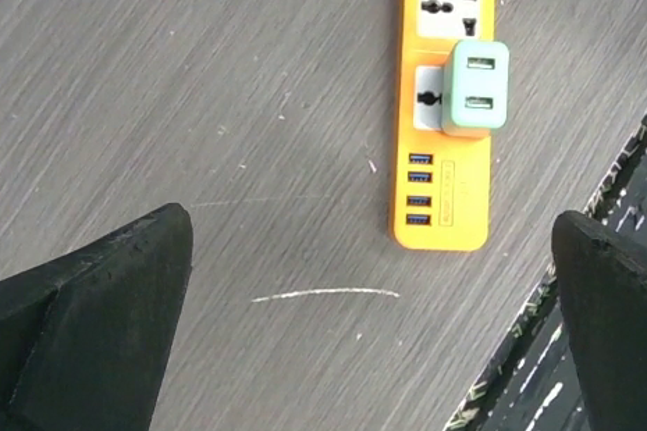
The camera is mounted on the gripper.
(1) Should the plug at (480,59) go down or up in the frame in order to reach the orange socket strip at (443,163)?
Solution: Down
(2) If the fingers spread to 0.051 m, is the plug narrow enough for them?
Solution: Yes
